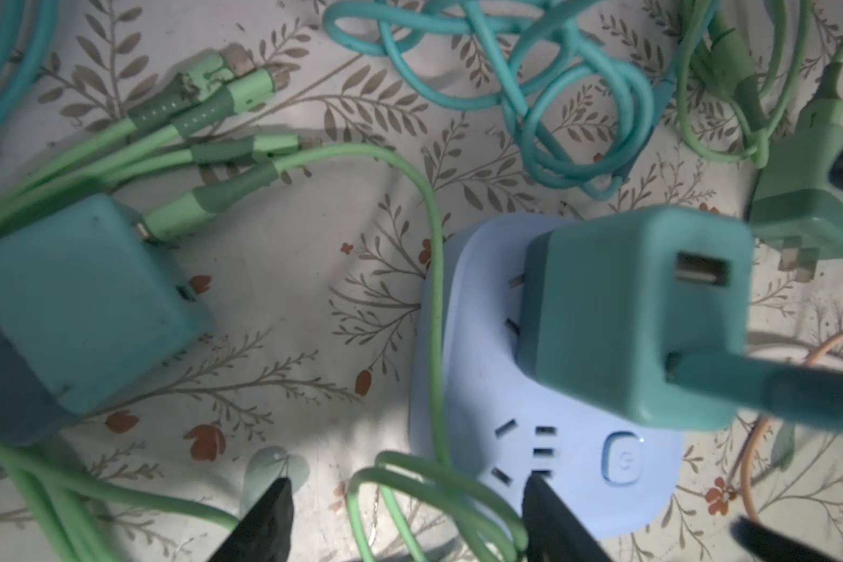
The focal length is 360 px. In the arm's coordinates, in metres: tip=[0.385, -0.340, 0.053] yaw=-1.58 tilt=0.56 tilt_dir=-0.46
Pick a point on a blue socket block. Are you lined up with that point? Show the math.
Blue socket block: at (67, 306)
Spot straight below the gripper: (374, 447)
Offset right in the image: about -0.078 m
Offset up in the image: about 0.048 m
Image right, in the arm's axes = (cos(yaw), sin(yaw)) = (cos(-1.58), sin(-1.58)) = (-0.009, -1.000)
Image up, in the arm's axes = (-sin(yaw), cos(yaw)) = (1.000, -0.009)
Move = offset right * image right + offset up * image up = -0.078 * (-0.009, -1.000) + 0.048 * (1.000, -0.009) = (0.049, 0.078) m
Target = tip + move = (0.385, -0.340) + (0.049, 0.078) = (0.434, -0.262) m
Distance to move = sqrt(0.049^2 + 0.078^2) = 0.092 m
Lined up (within 0.02 m)? 0.092 >= 0.02, so no
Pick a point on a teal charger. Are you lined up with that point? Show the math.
Teal charger: at (636, 282)
Spot straight below the gripper: (374, 447)
Offset right in the image: about 0.037 m
Offset up in the image: about 0.051 m
Image right, in the arm's axes = (cos(yaw), sin(yaw)) = (cos(-1.58), sin(-1.58)) = (-0.009, -1.000)
Image up, in the arm's axes = (-sin(yaw), cos(yaw)) = (1.000, -0.009)
Move = offset right * image right + offset up * image up = 0.037 * (-0.009, -1.000) + 0.051 * (1.000, -0.009) = (0.051, -0.037) m
Target = tip + move = (0.385, -0.340) + (0.051, -0.037) = (0.436, -0.377) m
Distance to move = sqrt(0.051^2 + (-0.037)^2) = 0.063 m
Lined up (within 0.02 m)? 0.063 >= 0.02, so no
